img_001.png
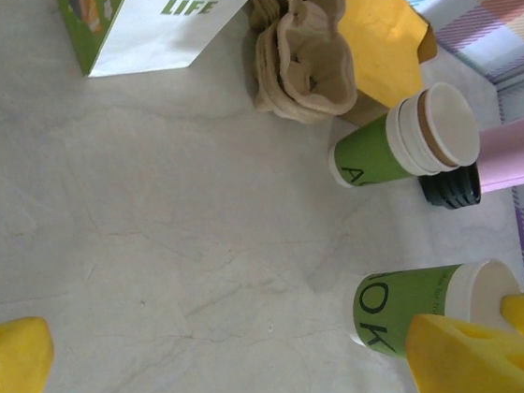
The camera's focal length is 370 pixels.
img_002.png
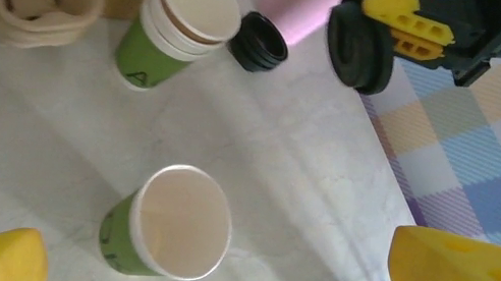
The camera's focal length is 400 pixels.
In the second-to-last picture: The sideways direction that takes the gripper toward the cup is right.
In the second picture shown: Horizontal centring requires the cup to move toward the right.
